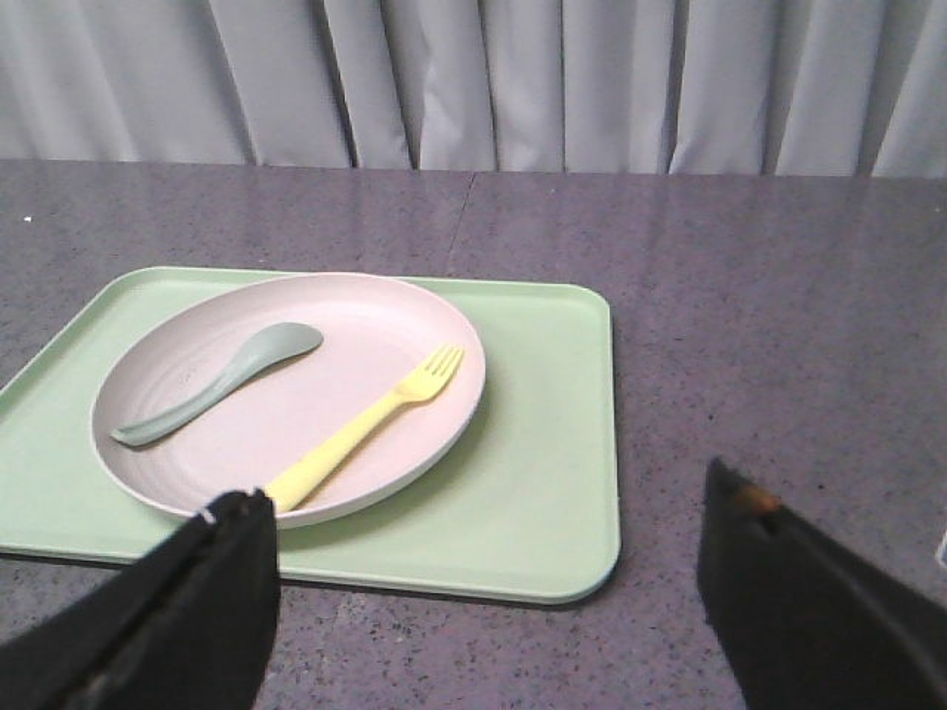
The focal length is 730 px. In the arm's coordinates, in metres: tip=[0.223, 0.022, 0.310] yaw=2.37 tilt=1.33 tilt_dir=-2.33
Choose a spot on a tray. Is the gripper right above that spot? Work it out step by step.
Tray: at (511, 518)
Spot straight below the gripper: below the image
Gap right in the image ≈ 0.005 m
Gap up in the image ≈ 0.175 m
Image right, in the arm's axes = (cos(yaw), sin(yaw)) = (cos(2.37), sin(2.37)) = (-0.717, 0.697)
Image up, in the arm's axes = (-sin(yaw), cos(yaw)) = (-0.697, -0.717)
Move = gap right · image right + gap up · image up = 0.005 · (-0.717, 0.697) + 0.175 · (-0.697, -0.717) = (-0.126, -0.122) m
New position = tip + move = (0.223, 0.022) + (-0.126, -0.122) = (0.097, -0.100) m
Length of the move = √((-0.126)² + (-0.122)²) = 0.175 m
Lined up (within 0.02 m)? 0.175 ≥ 0.02, so no
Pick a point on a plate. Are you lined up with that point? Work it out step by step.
Plate: at (382, 324)
Spot straight below the gripper: below the image
Gap right in the image ≈ -0.076 m
Gap up in the image ≈ 0.340 m
Image right, in the arm's axes = (cos(yaw), sin(yaw)) = (cos(2.37), sin(2.37)) = (-0.717, 0.697)
Image up, in the arm's axes = (-sin(yaw), cos(yaw)) = (-0.697, -0.717)
Move = gap right · image right + gap up · image up = -0.076 · (-0.717, 0.697) + 0.340 · (-0.697, -0.717) = (-0.182, -0.297) m
New position = tip + move = (0.223, 0.022) + (-0.182, -0.297) = (0.041, -0.275) m
Length of the move = √((-0.182)² + (-0.297)²) = 0.348 m
Lined up (within 0.02 m)? 0.348 ≥ 0.02, so no
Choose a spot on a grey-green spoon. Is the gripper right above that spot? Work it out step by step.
Grey-green spoon: at (281, 340)
Spot straight below the gripper: below the image
Gap right in the image ≈ -0.136 m
Gap up in the image ≈ 0.308 m
Image right, in the arm's axes = (cos(yaw), sin(yaw)) = (cos(2.37), sin(2.37)) = (-0.717, 0.697)
Image up, in the arm's axes = (-sin(yaw), cos(yaw)) = (-0.697, -0.717)
Move = gap right · image right + gap up · image up = -0.136 · (-0.717, 0.697) + 0.308 · (-0.697, -0.717) = (-0.117, -0.316) m
New position = tip + move = (0.223, 0.022) + (-0.117, -0.316) = (0.106, -0.294) m
Length of the move = √((-0.117)² + (-0.316)²) = 0.337 m
Lined up (within 0.02 m)? 0.337 ≥ 0.02, so no
